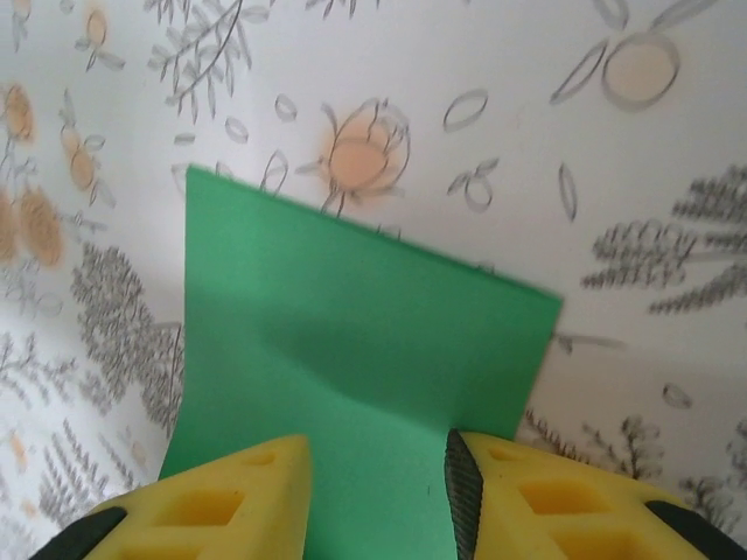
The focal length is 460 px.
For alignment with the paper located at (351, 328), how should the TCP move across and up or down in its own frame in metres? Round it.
0.01 metres to the left, 0.02 metres up
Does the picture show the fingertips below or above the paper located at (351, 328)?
below
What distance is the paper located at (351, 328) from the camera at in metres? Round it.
0.10 metres
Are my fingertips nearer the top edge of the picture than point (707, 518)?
yes
